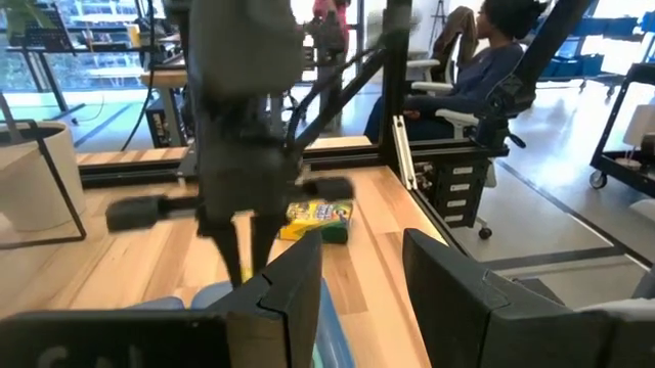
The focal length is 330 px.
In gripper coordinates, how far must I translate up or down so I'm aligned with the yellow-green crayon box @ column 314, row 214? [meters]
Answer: down by 0.150
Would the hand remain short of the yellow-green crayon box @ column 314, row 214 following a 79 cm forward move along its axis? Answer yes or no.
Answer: no
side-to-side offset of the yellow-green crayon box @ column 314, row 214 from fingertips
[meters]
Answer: left by 0.035
